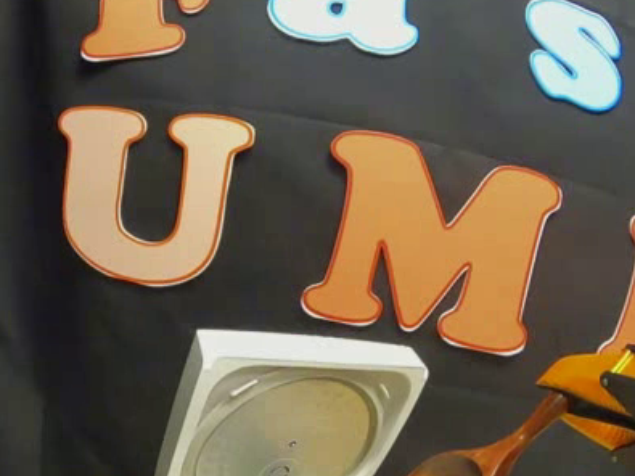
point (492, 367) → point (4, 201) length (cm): 89
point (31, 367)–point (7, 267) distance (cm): 23
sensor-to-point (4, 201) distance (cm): 78
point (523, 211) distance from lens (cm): 77
